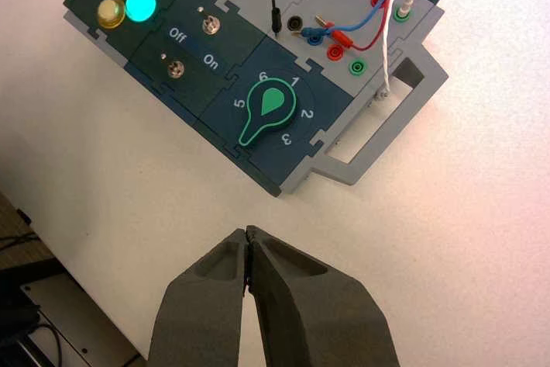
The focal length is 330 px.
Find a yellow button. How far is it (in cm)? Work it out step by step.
Position in the image: (111, 19)
Edge pixels: (97, 12), (125, 12)
Size in the image = 125 - 97 = 28 px
Real size ≈ 2.8 cm
Distance = focal length × real size / size in the image = 330 × 2.8 / 28 = 33.0 cm
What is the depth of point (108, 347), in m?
0.512
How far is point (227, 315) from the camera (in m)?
0.072
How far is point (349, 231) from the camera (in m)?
0.356
